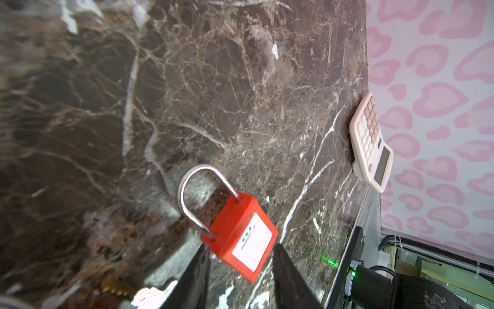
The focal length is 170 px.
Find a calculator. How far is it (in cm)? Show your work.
Position in the image: (370, 144)
Opposite edges: (366, 93), (375, 190)
Span in the image = √((375 - 366)² + (190 - 93)²) = 97 px
Real span ≈ 16.7 cm
Distance = focal length × real span / span in the image = 170 × 16.7 / 97 = 29.3 cm
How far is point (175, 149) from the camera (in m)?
0.10
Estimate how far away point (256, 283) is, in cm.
15.5
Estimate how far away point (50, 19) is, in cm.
6.1
